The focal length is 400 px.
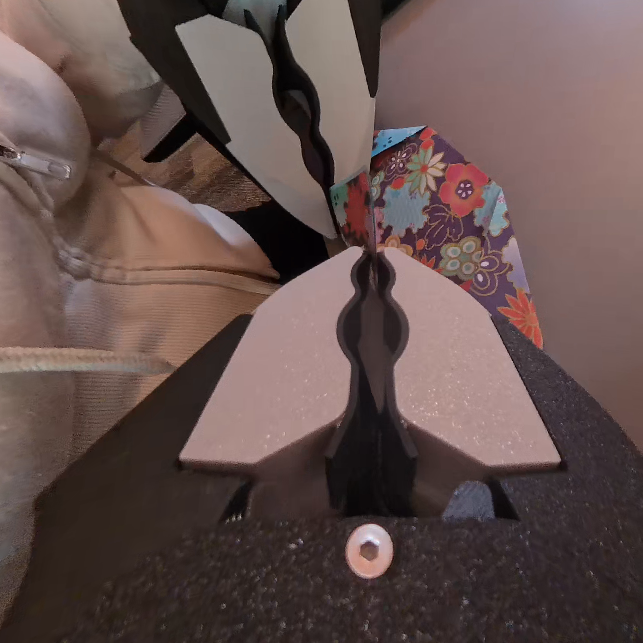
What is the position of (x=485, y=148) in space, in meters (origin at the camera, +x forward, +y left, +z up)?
(0.144, -0.067, 0.070)

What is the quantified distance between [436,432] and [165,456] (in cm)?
4.5

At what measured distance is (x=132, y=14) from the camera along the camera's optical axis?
0.131m

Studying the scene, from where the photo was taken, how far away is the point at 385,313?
10.3cm

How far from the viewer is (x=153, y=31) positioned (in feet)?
0.435

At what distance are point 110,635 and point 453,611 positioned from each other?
0.123 feet

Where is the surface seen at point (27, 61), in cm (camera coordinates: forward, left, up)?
(20.5, 14.3, 13.1)

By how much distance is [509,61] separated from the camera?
0.477 ft

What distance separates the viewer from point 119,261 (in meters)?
0.228

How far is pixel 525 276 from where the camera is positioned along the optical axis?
126mm

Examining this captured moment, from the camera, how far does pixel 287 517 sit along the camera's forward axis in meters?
0.068

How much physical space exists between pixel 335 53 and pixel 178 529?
0.154 meters

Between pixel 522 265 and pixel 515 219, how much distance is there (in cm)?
1.8

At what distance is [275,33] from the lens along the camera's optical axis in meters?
0.157

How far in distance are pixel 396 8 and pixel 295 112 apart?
7.8 cm

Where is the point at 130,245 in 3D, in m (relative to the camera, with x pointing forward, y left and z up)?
(0.235, 0.104, 0.045)

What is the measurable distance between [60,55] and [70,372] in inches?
7.32

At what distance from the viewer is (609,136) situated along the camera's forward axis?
4.64 inches
